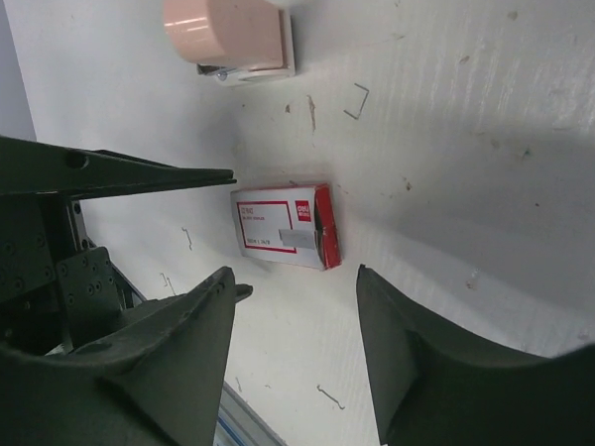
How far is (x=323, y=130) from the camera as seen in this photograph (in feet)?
0.566

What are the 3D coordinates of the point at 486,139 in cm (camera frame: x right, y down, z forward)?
(6.1, -2.7, 12.3)

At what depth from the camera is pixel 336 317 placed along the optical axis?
0.199 m

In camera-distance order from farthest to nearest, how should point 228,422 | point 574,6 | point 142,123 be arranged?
point 228,422, point 142,123, point 574,6

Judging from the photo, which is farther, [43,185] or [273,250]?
[273,250]

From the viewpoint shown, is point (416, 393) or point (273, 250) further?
point (273, 250)

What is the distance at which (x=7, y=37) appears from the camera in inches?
24.04

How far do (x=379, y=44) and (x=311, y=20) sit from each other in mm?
36

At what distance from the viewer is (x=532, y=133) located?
11.3cm

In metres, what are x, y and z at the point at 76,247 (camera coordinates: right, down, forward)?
(-0.112, 0.012, 0.196)

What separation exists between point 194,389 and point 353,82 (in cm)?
12.4

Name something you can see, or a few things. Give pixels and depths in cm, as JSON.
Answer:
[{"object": "box", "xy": [284, 225], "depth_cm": 19.1}, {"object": "stapler", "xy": [234, 32], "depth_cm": 11.8}]

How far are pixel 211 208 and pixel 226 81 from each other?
0.091m

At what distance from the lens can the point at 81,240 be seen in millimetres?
204

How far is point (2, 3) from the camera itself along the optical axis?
60.1 cm

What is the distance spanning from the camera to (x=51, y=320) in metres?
0.176

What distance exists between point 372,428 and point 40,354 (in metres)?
0.166

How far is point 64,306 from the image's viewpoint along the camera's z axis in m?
0.176
